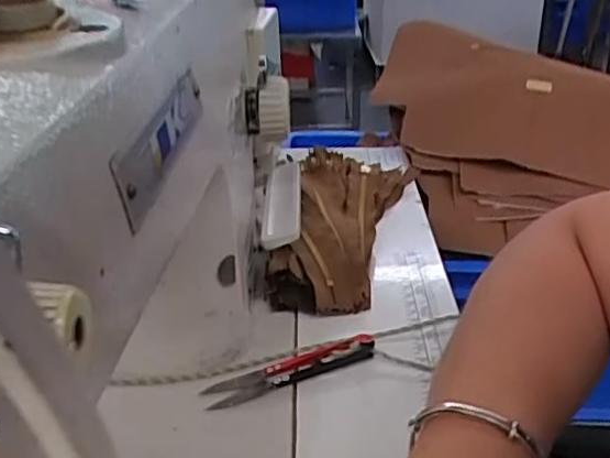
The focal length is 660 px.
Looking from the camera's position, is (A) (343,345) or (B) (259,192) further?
(B) (259,192)

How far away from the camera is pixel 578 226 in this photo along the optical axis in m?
0.368

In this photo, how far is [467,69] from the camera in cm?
75.4

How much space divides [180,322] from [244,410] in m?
0.062

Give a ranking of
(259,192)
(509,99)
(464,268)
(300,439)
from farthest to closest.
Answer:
1. (509,99)
2. (464,268)
3. (259,192)
4. (300,439)

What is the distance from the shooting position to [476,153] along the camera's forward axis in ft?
2.197

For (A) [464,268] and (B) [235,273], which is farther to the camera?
(A) [464,268]

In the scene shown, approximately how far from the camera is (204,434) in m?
0.364

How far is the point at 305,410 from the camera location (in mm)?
374

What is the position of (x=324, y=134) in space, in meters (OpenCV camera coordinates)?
(0.026, -0.124, 0.873)

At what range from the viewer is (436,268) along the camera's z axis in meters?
0.582

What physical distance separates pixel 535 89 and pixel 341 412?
0.476 meters

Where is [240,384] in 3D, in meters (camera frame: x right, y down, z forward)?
(-0.038, 0.092, 0.394)

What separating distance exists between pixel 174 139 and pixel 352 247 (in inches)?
10.58

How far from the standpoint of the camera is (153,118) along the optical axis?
22.4cm

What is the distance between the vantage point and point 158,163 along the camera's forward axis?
22.1 cm

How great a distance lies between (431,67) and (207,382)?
0.489m

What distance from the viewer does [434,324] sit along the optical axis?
433mm

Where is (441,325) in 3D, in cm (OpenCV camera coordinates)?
(9.0, 6.3, 43.3)

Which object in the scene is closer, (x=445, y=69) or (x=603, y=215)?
(x=603, y=215)

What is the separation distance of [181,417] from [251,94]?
0.201m

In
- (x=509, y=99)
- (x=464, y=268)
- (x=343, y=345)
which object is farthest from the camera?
(x=509, y=99)

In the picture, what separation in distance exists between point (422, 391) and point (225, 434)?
114 mm
